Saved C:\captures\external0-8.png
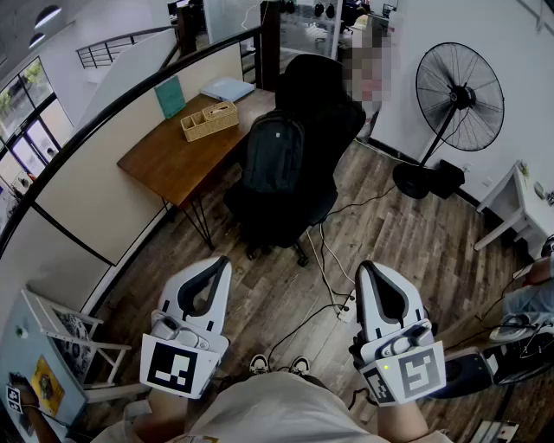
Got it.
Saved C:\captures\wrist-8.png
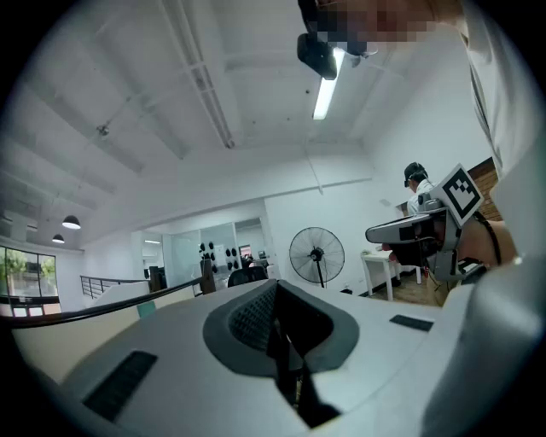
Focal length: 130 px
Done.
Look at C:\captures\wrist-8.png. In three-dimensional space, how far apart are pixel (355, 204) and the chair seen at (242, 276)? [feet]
7.5 feet.
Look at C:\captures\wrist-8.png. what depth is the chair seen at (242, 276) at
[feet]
3.2 feet.
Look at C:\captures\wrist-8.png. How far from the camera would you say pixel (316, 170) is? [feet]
7.5 feet.
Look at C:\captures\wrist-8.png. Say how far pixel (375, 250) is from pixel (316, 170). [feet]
6.0 feet.
